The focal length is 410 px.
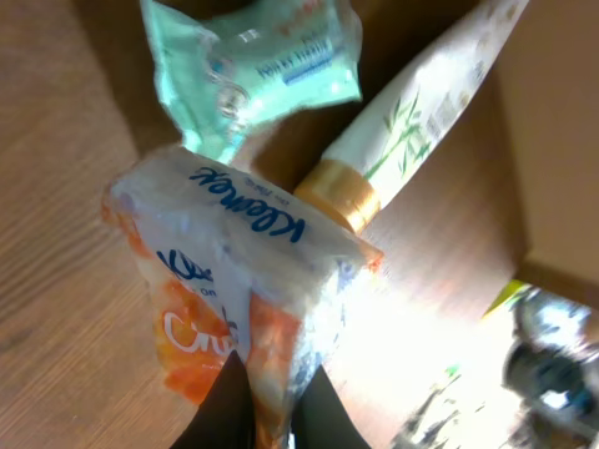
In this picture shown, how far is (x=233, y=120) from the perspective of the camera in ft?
0.620

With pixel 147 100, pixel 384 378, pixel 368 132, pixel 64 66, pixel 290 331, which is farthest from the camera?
pixel 384 378

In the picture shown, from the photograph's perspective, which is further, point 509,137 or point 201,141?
point 509,137

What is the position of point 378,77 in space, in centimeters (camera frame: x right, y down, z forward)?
(5.5, -10.2, 28.6)

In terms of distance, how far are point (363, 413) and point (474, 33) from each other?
0.336 meters

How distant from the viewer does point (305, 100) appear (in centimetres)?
21.4

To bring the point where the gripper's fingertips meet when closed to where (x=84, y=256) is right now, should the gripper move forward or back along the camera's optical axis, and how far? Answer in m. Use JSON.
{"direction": "forward", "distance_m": 0.098}

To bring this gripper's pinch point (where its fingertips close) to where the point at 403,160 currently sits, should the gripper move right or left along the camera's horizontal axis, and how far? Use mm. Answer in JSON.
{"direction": "right", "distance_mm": 72}

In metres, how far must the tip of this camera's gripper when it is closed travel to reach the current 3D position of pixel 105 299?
0.145

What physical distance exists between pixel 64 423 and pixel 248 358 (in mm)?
199

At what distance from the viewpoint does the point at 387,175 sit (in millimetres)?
252

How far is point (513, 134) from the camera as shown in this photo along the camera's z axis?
42.3 centimetres

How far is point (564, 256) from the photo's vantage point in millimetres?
504

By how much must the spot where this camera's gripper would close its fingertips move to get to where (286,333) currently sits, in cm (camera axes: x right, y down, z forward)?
(0.5, -1.7, -2.9)

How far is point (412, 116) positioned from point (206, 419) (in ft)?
0.776

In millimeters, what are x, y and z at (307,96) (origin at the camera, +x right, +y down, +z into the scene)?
(4, -67, 212)

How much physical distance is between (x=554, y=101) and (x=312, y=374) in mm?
395

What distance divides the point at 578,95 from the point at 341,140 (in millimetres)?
239

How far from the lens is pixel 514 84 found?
382 mm

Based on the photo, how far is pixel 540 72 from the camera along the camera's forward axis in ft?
1.185

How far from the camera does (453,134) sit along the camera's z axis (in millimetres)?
362

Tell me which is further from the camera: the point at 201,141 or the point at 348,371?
the point at 348,371

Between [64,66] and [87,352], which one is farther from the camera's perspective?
[87,352]

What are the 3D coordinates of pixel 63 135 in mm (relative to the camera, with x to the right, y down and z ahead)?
(-106, -40, 173)

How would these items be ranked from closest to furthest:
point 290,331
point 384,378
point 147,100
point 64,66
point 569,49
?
point 290,331 < point 64,66 < point 147,100 < point 569,49 < point 384,378

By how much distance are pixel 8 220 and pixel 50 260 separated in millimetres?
26

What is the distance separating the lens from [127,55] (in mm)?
181
